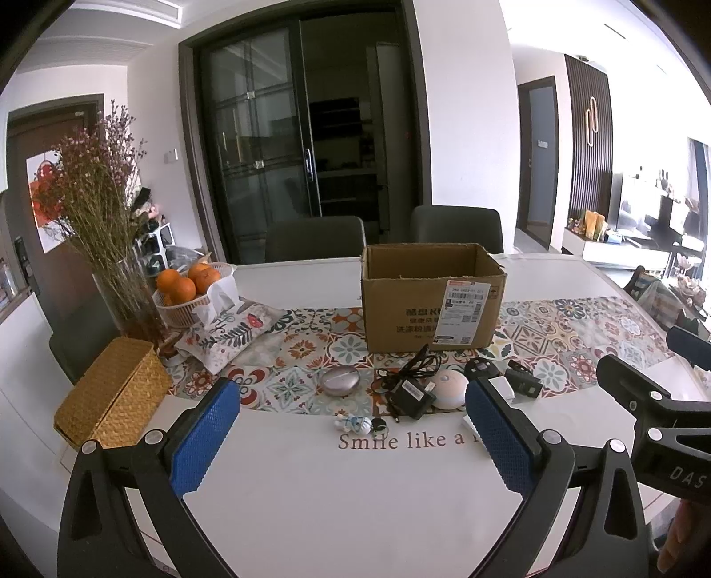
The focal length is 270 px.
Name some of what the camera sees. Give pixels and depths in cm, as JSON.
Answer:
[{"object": "tiny figurine", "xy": [353, 423], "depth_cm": 34.6}]

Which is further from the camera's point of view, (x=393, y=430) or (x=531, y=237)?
(x=531, y=237)

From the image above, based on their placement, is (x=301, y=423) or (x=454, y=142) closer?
(x=301, y=423)

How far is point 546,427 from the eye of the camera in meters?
0.303

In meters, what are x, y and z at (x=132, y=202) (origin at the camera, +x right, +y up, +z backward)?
(-1.669, 0.757, -1.467)

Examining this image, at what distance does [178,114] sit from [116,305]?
1.694 m

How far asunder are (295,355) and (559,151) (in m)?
3.270

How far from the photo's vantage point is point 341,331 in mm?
559

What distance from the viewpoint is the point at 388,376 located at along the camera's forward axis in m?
0.419

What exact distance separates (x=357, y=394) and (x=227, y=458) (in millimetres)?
229

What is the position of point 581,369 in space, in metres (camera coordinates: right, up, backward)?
(0.438, -0.128, -0.373)

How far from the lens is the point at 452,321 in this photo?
43.6cm

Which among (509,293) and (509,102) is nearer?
(509,293)

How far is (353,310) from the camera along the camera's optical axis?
0.622 meters

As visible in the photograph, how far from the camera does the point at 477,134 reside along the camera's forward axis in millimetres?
1283

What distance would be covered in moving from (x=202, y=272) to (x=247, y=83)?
153.5 cm

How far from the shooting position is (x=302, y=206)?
173.9 centimetres

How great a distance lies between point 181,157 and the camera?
1439 mm
